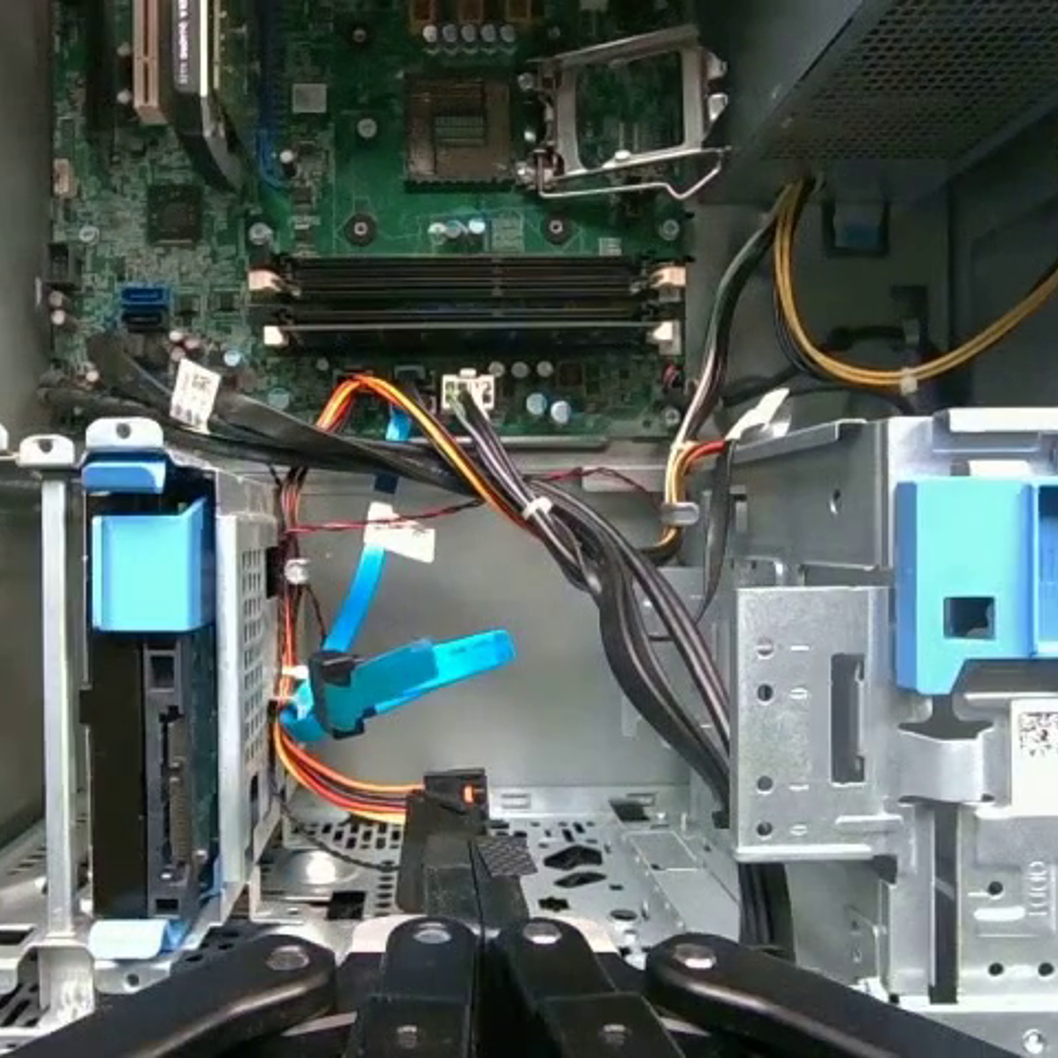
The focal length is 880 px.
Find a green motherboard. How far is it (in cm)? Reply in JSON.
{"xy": [380, 241], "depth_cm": 33.5}
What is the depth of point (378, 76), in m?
0.334
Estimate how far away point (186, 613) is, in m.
0.197
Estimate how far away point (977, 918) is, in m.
0.192
